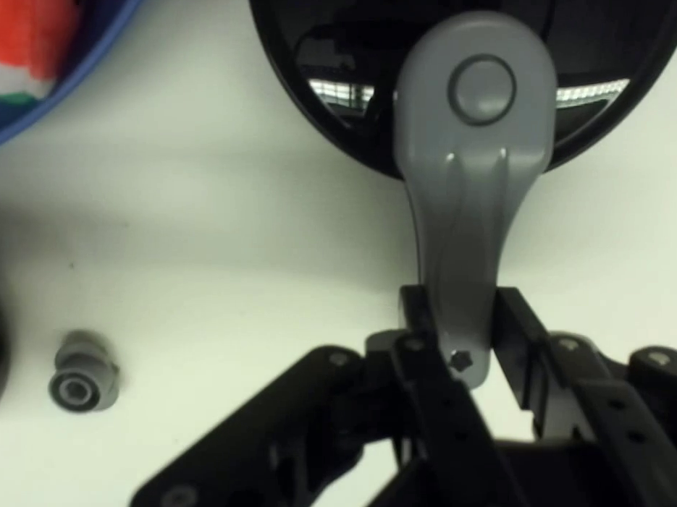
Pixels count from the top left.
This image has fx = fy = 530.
Q1. Camera distance of the point at (x=514, y=461) (centimetres)? A rough figure will do. Leave out the unit.
A1. 9

Q2. Determine whether the point at (x=653, y=390) or the point at (x=331, y=327) is closer to the camera.
A2. point at (x=653, y=390)

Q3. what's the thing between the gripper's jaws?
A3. it looks like a grey plastic handle with a button near its wide end.

Q4. Between the point at (x=514, y=461) and the small grey knob located at (x=83, y=373), what's the distance (centimetres)? A rough figure will do. Leave out the unit.
A4. 16

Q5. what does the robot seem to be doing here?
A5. it seems to be gripping the handle of a shiny black pan or lid, maybe to move it.

Q6. Please compare the point at (x=402, y=76) and the small grey knob located at (x=83, y=373) and say which is nearer to the camera.
A6. point at (x=402, y=76)

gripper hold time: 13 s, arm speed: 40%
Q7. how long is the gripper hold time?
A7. 13 s

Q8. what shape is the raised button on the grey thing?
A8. round, like a circle

